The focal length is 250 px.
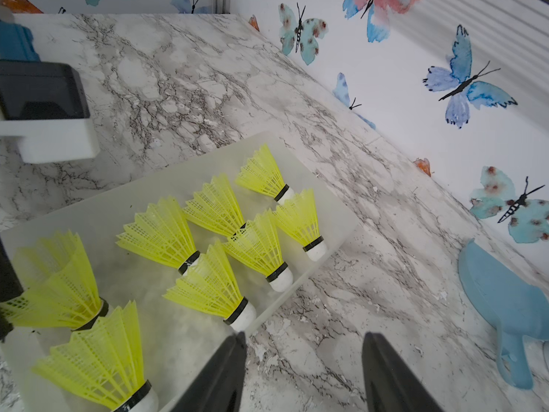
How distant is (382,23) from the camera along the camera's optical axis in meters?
0.431

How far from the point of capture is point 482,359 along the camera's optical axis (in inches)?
10.77

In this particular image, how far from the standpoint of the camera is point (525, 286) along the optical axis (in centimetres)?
34.4

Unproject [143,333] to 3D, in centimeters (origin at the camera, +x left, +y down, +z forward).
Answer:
(11.2, 10.4, 22.6)

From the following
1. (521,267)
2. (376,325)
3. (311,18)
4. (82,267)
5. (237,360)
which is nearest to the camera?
(237,360)

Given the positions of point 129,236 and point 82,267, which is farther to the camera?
point 129,236

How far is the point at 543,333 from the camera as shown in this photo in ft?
0.967

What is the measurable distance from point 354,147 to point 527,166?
27.0 cm

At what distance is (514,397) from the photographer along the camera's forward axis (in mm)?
255

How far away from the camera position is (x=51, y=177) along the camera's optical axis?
11.51 inches

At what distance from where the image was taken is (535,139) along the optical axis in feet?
1.098

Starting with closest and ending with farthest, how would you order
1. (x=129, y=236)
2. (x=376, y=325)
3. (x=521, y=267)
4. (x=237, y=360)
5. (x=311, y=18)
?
(x=237, y=360) → (x=129, y=236) → (x=376, y=325) → (x=521, y=267) → (x=311, y=18)

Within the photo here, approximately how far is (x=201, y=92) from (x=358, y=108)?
31.8 cm

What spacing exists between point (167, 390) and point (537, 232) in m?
0.556

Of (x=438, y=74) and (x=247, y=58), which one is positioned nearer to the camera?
(x=438, y=74)

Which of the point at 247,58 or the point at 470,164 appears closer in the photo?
the point at 470,164

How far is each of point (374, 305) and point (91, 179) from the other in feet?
1.161

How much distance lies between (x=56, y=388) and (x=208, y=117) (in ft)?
1.107

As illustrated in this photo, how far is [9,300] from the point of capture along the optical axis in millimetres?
158

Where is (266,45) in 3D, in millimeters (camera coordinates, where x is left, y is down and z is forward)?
(15, -363, 611)

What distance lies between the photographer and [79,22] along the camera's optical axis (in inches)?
18.53

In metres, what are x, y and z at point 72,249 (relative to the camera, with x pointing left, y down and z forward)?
(0.141, 0.029, 0.188)

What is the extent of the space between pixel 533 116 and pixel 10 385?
633 millimetres
